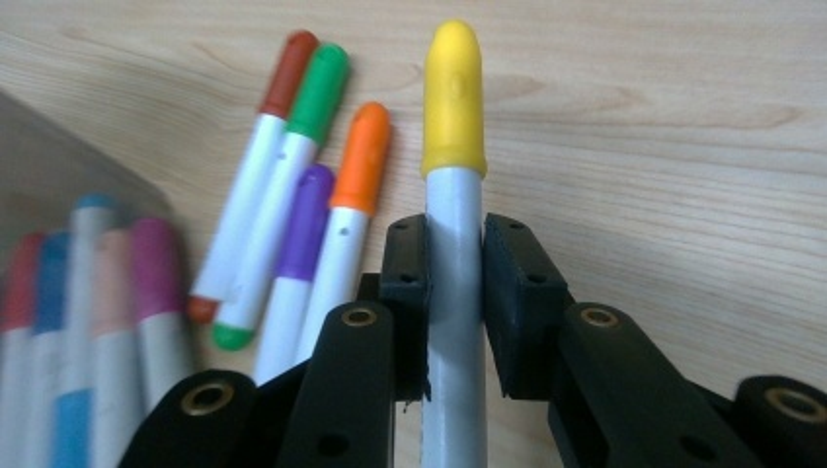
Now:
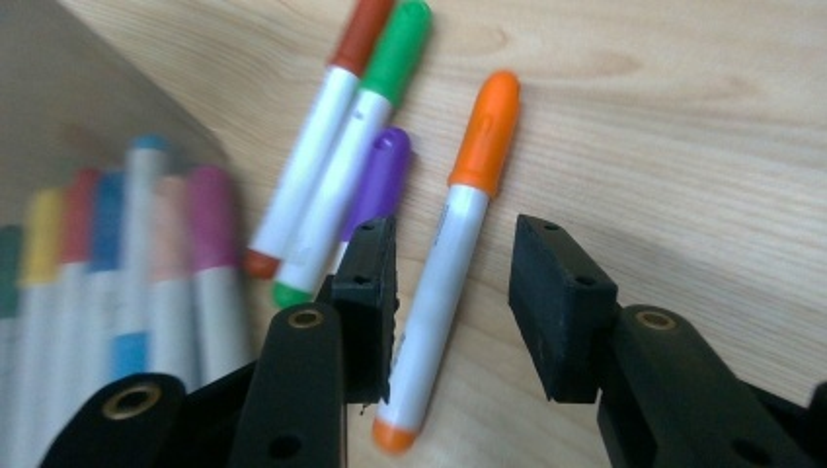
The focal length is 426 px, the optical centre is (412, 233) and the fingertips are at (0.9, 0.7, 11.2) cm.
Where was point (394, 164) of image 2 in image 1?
[320, 199]
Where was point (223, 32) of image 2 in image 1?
[163, 91]
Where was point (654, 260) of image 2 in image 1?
[570, 263]
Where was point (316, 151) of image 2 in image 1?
[251, 193]
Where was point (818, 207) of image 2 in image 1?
[706, 198]
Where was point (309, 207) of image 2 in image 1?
[245, 248]
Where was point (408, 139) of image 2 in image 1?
[332, 174]
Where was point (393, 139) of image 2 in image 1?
[317, 175]
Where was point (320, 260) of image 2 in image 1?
[256, 299]
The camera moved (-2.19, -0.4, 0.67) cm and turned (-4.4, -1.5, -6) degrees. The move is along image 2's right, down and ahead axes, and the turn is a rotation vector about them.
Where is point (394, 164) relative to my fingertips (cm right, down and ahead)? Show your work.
Same point in image 1: (320, 199)
Lens distortion: small
With the camera's turn undone = (320, 199) rotated by (4.4, 1.5, 6) degrees = (337, 157)
Shift in x = 337 - 394 = -57 px
Pixels from centre = 337 - 412 = -75 px
Depth = (focal length * move right - pixels from centre * move ahead) / shift = (426 * (-2.19) - (-75) * 0.67) / (-57) = (-932.94 - (-50.25)) / (-57) = -882.69 / (-57) = 15.5 cm
Right of the camera = (x - centre x) * depth / focal length = (394 - 412) * 15.5 / 426 = -0.7 cm
Down from the camera = (y - centre y) * depth / focal length = (164 - 233) * 15.5 / 426 = -2.5 cm
Offset = (right, down, depth) - fingertips = (-0.7, -2.5, 15.5) - (0.9, 0.7, 11.2) = (-1.6, -3.2, 4.3) cm
Between the fingers? no
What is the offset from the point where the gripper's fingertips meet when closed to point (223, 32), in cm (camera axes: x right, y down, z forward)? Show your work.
Same point in image 1: (163, 91)
Lens distortion: small
With the camera's turn undone = (163, 91) rotated by (4.4, 1.5, 6) degrees = (188, 31)
Shift in x = 188 - 223 = -35 px
Pixels from centre = 188 - 412 = -224 px
Depth = (focal length * move right - pixels from centre * move ahead) / shift = (426 * (-2.19) - (-224) * 0.67) / (-35) = (-932.94 - (-150.08)) / (-35) = -782.86 / (-35) = 22.4 cm
Right of the camera ~ -10.1 cm
Down from the camera ~ -10.7 cm
Offset = (right, down, depth) - fingertips = (-10.1, -10.7, 22.4) - (0.9, 0.7, 11.2) = (-11.0, -11.4, 11.2) cm
Between the fingers? no
